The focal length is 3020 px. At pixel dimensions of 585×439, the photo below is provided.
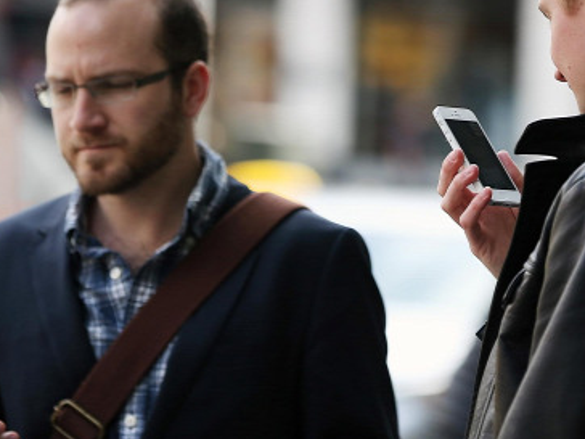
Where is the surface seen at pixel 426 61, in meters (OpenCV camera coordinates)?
(2.29, -2.68, 51.33)

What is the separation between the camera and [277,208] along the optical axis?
5.93 m

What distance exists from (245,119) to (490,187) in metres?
45.8

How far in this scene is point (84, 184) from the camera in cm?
581

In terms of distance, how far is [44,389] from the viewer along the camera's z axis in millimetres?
5567

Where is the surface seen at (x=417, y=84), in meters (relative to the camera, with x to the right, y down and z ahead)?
(2.12, -2.30, 51.39)

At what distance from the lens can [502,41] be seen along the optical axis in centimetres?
5035

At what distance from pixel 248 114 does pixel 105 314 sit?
4522 cm

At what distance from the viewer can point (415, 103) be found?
51.3 m

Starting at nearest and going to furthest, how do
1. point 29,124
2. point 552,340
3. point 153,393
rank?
1. point 552,340
2. point 153,393
3. point 29,124

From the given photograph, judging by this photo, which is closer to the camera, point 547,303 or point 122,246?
point 547,303

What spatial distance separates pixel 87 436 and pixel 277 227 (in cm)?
65

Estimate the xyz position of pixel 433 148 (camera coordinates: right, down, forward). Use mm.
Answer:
(2361, -1188, 50606)

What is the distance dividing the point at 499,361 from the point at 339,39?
154 feet

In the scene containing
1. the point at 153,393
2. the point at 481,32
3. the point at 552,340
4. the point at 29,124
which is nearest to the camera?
the point at 552,340

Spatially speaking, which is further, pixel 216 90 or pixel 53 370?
pixel 216 90

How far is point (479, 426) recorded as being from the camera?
13.7 ft

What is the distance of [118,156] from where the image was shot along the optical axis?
584 centimetres

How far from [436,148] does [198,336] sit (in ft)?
148

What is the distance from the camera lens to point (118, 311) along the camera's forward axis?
574cm

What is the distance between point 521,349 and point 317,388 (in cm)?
162

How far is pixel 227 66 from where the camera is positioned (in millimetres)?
51708

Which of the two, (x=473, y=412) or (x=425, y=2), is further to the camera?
(x=425, y=2)
